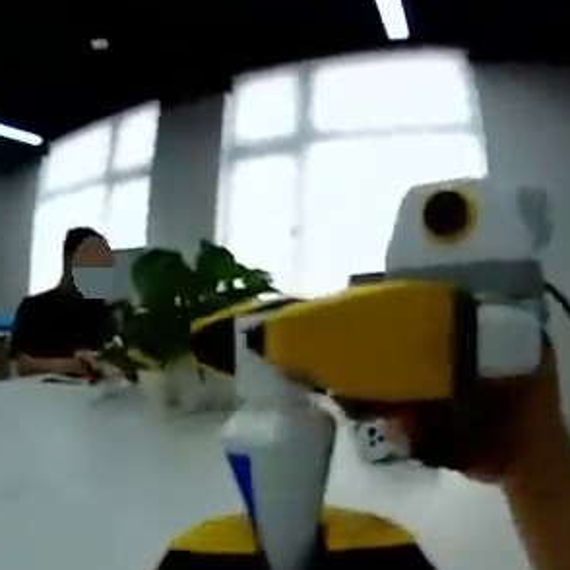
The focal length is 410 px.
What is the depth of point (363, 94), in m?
2.36
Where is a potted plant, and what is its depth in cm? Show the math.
Position in the image: (177, 293)
Endpoints: (157, 396), (215, 244)
Span in the image = sqrt((215 - 157)**2 + (396 - 244)**2) = 163 px
True span ~ 34.5 cm
Depth = focal length * true span / span in the image = 410 * 34.5 / 163 = 86.8 cm
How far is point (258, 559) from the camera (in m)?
0.08
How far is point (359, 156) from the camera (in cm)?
240.2
